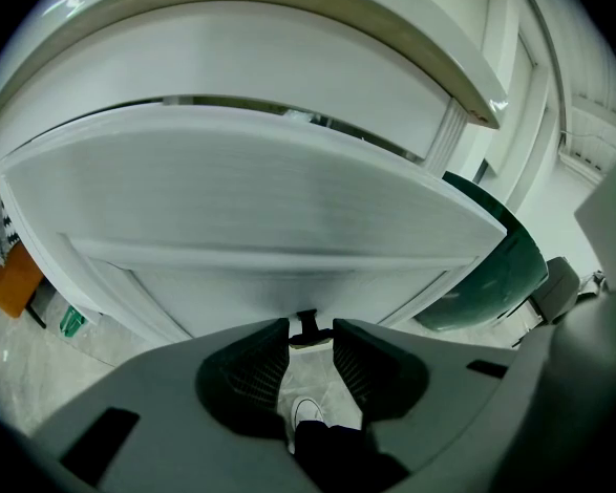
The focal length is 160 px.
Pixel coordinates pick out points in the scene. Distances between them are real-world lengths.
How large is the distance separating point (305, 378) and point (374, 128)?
63.8cm

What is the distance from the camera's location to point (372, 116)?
0.118m

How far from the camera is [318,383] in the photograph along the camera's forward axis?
0.430m

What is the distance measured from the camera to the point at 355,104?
10.9cm

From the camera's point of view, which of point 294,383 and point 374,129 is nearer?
point 374,129

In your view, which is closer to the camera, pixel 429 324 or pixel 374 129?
pixel 374 129

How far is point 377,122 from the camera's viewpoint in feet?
0.402

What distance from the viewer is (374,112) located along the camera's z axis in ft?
0.377

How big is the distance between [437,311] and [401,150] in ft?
2.571

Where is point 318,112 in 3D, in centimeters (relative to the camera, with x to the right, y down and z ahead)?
(0.9, -11.9, 11.4)

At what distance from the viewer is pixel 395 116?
11.8cm

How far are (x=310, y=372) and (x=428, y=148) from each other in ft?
2.107

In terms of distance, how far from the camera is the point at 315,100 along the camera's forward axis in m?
0.104

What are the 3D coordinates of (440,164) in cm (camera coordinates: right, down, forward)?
(17.9, -11.1, 16.1)

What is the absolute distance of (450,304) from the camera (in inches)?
21.24

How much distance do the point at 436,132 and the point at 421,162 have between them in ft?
0.136

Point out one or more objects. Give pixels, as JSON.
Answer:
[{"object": "counter", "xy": [234, 50]}, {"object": "drawer", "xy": [266, 218]}]
